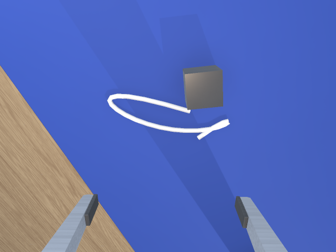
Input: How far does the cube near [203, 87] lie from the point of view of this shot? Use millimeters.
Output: 276 millimeters.
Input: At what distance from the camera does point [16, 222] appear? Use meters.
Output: 1.262 meters.
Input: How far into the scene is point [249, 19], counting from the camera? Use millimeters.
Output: 288 millimeters.
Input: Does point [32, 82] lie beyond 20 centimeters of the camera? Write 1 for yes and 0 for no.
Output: 1
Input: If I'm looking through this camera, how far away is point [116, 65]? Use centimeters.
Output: 31.0 centimeters.
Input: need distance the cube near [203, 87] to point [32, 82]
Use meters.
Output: 0.234 meters.
